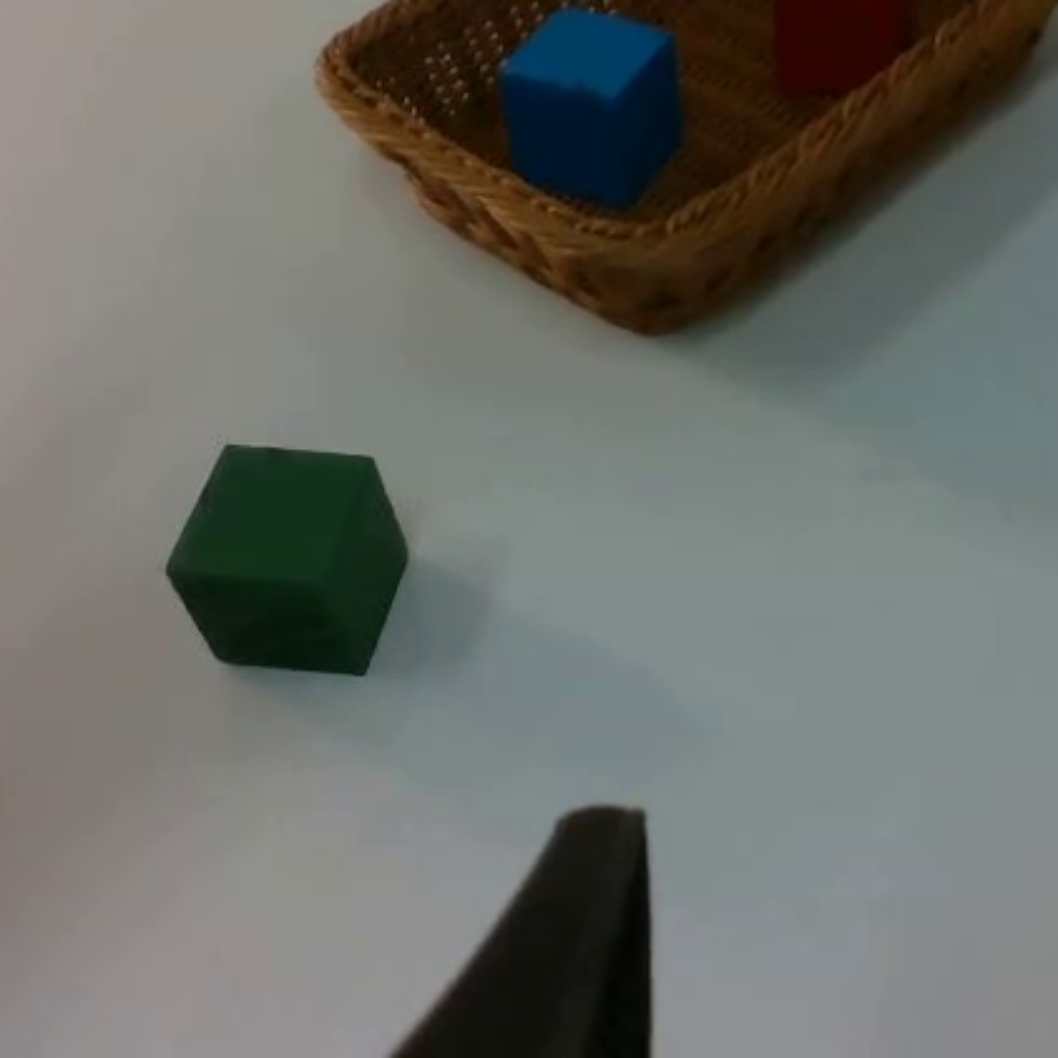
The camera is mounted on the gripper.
Question: Reading the picture upward from its lower edge, which comes last, the green cube at pixel x=287, y=566 or the blue cube at pixel x=594, y=84?
Answer: The blue cube

Question: Would panning the wrist camera slightly left bring the green cube at pixel x=287, y=566 nearer the image centre?
Answer: Yes

